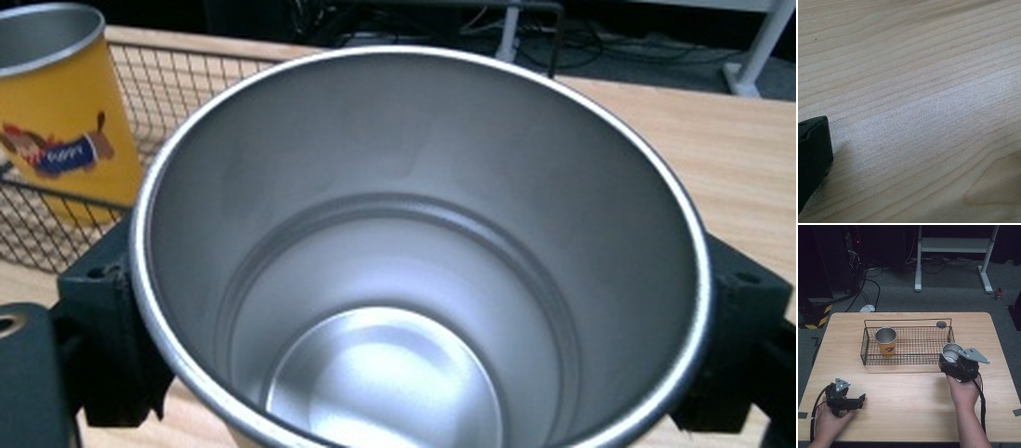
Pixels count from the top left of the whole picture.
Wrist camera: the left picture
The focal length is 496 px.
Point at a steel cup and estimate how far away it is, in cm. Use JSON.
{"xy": [419, 265], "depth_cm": 11.5}
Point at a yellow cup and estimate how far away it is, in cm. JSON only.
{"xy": [37, 103], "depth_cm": 24.3}
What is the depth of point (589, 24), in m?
1.92
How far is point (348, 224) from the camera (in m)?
0.11
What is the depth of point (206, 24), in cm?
157.3
